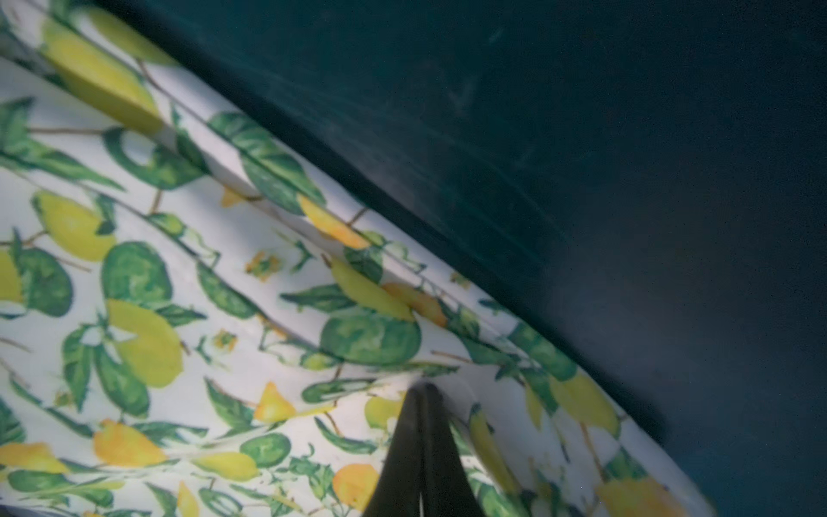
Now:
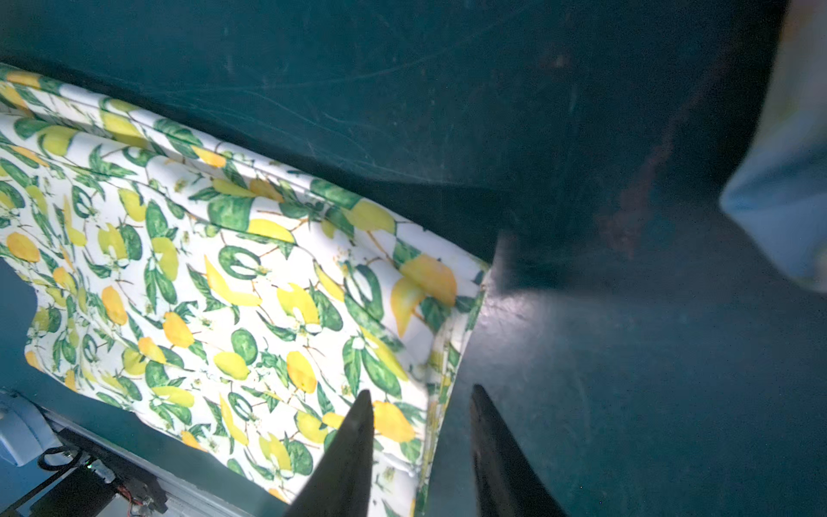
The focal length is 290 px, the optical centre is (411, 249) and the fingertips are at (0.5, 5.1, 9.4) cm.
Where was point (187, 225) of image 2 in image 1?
[249, 332]
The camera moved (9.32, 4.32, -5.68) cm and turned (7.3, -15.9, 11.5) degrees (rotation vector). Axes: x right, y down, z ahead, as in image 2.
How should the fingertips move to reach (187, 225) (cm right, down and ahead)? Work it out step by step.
Match in image 1: (249, 332)
Lens distortion: small
With the camera's turn undone = (249, 332) rotated by (-7.3, 15.9, -11.5) degrees = (358, 385)
Disparity in x = 358 - 187 = 171 px
Pixels from centre = 358 - 411 = -53 px
Depth = (focal length × move right - pixels from centre × move ahead) / disparity = (290 × 9.32 - (-53) × (-5.68)) / 171 = (2702.8 - 301.04) / 171 = 2401.76 / 171 = 14.0 cm
Right of the camera = (x - centre x) × depth / focal length = (187 - 411) × 14.0 / 290 = -10.8 cm
Down from the camera = (y - centre y) × depth / focal length = (225 - 249) × 14.0 / 290 = -1.2 cm
From the fingertips = (right, down, depth) - fingertips = (-10.8, -1.2, 14.0) - (0.5, 5.1, 9.4) = (-11.3, -6.3, 4.6) cm
Between the fingers? no
